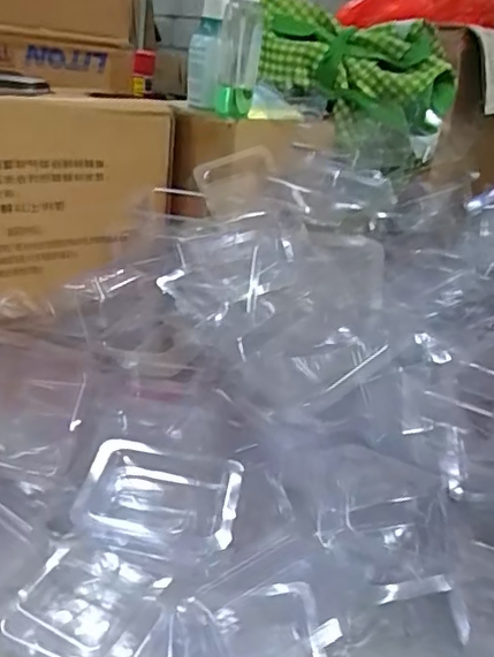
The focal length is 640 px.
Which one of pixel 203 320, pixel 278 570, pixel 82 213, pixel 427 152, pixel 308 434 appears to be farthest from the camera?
pixel 427 152

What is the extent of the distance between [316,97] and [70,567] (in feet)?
1.620

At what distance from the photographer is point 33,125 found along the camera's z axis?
54.5cm

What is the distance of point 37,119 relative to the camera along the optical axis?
0.543 meters

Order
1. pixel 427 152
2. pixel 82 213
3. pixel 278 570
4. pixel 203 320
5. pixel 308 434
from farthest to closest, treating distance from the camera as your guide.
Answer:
pixel 427 152 → pixel 82 213 → pixel 203 320 → pixel 308 434 → pixel 278 570

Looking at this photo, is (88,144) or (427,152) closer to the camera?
(88,144)

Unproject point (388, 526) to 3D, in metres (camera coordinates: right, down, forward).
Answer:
(0.095, 0.132, 0.428)

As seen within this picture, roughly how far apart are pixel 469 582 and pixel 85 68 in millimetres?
662

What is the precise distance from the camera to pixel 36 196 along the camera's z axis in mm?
543

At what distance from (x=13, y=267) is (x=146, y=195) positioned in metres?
0.143

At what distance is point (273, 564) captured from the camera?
0.418 metres

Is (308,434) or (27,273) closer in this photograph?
(308,434)

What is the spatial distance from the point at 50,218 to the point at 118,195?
6.4cm

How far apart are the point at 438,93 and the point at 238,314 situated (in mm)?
313

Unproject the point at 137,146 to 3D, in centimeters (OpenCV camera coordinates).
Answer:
(-10.1, -16.7, 60.1)

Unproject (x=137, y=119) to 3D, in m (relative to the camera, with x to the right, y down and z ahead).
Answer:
(-0.098, -0.187, 0.583)

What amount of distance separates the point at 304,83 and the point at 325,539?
455mm

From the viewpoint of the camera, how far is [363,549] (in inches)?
16.67

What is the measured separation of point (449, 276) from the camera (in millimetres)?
549

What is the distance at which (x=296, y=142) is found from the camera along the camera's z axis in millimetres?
611

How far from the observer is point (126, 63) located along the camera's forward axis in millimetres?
763

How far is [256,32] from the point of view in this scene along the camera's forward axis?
589 millimetres

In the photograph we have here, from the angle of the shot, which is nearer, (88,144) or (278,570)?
(278,570)
